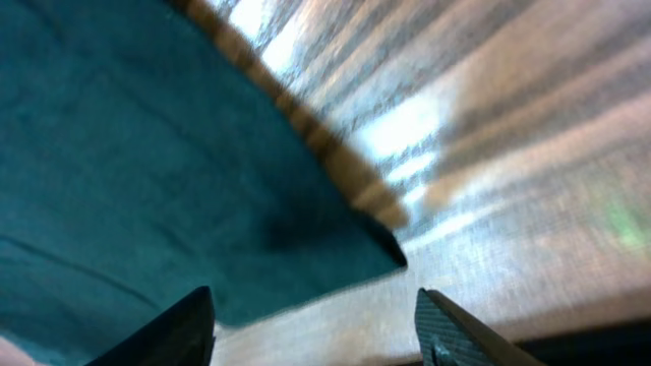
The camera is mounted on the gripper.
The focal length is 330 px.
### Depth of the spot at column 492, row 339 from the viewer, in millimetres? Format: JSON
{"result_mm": 64}

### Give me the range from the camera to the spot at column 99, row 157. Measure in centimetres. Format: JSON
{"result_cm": 10.7}

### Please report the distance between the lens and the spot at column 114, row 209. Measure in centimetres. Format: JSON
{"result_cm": 12.9}

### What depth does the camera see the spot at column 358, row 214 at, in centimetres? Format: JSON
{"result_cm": 10.7}

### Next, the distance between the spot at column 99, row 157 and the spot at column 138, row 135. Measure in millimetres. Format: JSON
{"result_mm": 22}

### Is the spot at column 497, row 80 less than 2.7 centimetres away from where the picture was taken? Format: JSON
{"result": false}

